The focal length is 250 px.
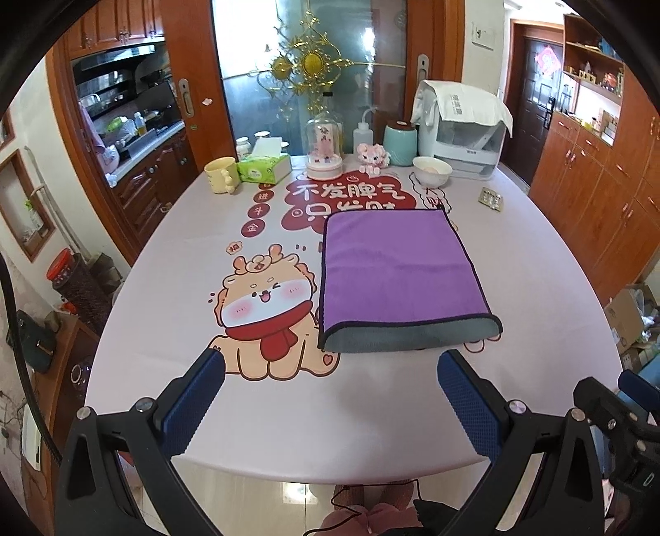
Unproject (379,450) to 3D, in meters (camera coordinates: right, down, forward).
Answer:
(0.065, 0.215, 0.264)

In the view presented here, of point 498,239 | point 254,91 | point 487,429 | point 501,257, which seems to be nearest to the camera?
point 487,429

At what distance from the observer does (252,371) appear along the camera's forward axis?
34.1cm

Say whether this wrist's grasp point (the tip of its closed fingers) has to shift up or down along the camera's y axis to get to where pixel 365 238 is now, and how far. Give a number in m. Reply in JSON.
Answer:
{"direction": "up", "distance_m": 0.116}

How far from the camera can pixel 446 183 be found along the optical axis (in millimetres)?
669

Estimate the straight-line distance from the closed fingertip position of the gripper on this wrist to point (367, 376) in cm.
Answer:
23.0

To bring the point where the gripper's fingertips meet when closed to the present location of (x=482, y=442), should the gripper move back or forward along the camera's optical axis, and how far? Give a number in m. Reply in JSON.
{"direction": "back", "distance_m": 0.068}

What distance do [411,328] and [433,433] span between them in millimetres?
159

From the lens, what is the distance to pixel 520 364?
312mm

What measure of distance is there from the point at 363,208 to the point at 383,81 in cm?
49.4

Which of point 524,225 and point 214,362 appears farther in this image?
point 524,225

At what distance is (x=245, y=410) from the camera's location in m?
0.303

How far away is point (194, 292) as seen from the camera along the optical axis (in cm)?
43.8

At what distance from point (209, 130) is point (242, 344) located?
798 millimetres

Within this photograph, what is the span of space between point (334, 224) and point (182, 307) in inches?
13.90

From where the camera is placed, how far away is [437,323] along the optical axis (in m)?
0.361

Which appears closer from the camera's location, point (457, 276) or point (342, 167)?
point (457, 276)

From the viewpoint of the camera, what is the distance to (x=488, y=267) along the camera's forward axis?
0.449m

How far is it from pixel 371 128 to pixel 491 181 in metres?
0.453

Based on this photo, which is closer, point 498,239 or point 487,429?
point 487,429

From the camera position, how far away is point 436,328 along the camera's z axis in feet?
1.171

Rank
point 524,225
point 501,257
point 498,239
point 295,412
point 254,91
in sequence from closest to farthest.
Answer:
point 295,412, point 501,257, point 498,239, point 524,225, point 254,91

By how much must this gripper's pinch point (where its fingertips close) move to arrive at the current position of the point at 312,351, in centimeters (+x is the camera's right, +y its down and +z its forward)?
(-2.3, 6.9, 22.9)

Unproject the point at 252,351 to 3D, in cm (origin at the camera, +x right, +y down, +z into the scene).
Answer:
(-11.4, 10.8, 36.1)

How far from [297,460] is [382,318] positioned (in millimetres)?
243

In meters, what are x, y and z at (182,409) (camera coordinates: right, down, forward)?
(-0.050, 0.045, 0.068)

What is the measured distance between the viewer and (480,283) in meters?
0.423
